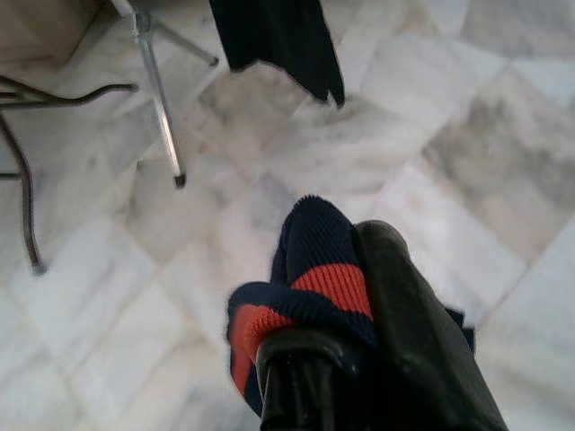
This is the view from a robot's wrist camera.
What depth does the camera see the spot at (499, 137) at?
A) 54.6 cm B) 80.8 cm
B)
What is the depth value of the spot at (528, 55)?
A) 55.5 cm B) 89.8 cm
B)
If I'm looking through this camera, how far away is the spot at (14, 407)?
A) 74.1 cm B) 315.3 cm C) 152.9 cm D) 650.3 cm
A)
